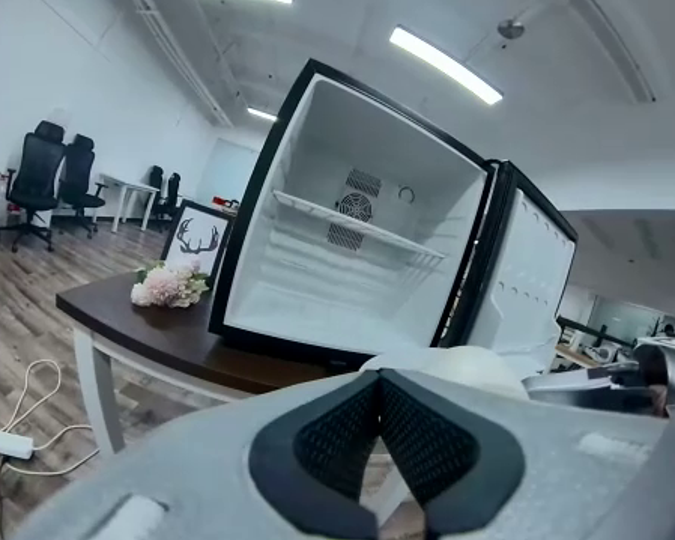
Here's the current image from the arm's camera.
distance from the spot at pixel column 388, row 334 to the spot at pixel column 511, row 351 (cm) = 31
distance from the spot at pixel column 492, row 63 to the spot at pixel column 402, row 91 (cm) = 141
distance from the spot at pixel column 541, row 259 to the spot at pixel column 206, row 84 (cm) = 539
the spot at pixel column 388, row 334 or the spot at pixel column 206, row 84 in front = spot at pixel column 388, row 334
